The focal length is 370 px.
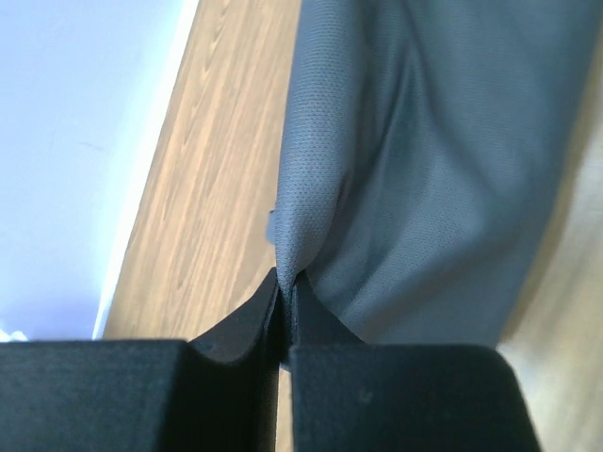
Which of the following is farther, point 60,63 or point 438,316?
point 60,63

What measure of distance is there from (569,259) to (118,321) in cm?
52.8

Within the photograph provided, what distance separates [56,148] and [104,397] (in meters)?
0.514

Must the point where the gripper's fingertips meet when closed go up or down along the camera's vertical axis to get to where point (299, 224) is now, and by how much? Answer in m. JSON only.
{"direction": "up", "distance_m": 0.021}

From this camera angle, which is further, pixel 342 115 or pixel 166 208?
pixel 166 208

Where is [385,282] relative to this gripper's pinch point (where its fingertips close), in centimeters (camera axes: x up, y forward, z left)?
(-0.4, 1.0, -4.2)

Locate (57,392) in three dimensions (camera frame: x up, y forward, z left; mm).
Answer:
(-14, 31, 21)

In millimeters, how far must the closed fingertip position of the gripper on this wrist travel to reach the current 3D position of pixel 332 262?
19

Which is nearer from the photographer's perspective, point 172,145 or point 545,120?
point 545,120

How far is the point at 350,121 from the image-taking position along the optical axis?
0.131 metres

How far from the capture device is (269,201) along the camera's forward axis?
1.159 ft

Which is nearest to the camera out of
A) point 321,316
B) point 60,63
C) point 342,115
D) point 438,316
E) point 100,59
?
point 321,316

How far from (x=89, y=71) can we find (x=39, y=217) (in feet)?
0.624

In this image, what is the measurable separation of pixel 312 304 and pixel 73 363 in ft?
0.247

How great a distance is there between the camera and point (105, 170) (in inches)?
19.50

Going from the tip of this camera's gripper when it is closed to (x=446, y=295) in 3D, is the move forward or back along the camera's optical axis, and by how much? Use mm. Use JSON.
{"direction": "forward", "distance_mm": 27}

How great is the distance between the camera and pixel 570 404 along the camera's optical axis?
200mm

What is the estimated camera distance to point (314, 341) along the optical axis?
0.252 ft

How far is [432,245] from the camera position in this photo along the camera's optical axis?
0.160 metres

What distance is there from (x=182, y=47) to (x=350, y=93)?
0.435 meters

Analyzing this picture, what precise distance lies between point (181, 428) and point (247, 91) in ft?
1.293

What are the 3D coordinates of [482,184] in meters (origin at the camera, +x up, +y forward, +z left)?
(0.021, 0.166, -0.081)

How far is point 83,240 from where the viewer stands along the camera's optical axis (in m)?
0.508

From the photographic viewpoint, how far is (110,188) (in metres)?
0.508

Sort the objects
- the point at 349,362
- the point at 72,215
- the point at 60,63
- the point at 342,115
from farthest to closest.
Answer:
1. the point at 72,215
2. the point at 60,63
3. the point at 342,115
4. the point at 349,362

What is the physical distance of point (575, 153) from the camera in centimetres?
20.9

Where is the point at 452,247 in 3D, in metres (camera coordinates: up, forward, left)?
(-0.007, 0.161, -0.065)
